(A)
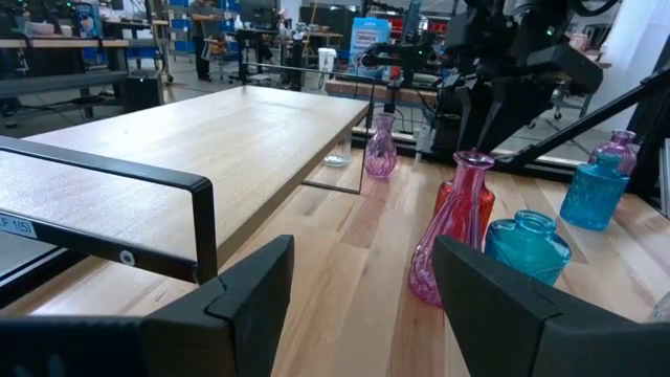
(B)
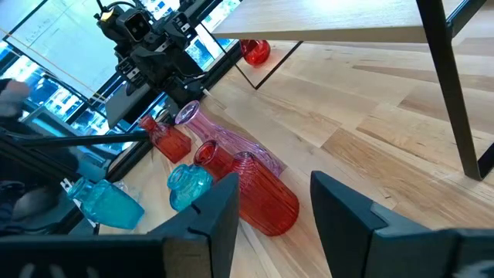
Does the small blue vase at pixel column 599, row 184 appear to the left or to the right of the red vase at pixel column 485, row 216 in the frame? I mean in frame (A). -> right
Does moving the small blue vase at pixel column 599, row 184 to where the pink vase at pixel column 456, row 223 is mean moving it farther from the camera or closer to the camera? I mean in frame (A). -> closer
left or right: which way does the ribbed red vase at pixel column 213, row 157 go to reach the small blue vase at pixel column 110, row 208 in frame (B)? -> left
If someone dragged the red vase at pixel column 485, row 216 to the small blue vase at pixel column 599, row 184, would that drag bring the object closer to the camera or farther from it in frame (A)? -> farther
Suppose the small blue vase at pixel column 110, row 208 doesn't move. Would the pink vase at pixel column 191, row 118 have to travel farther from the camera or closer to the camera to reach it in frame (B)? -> farther
